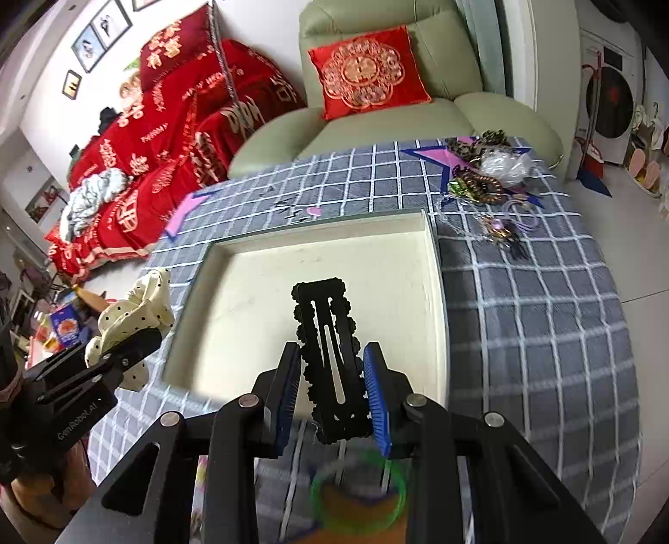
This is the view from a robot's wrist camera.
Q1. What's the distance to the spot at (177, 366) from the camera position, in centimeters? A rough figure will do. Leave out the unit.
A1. 26

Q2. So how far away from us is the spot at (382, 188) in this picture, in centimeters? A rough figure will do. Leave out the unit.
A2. 36

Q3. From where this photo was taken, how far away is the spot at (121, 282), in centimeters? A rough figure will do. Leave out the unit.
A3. 153

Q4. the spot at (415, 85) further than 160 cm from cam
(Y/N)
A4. N

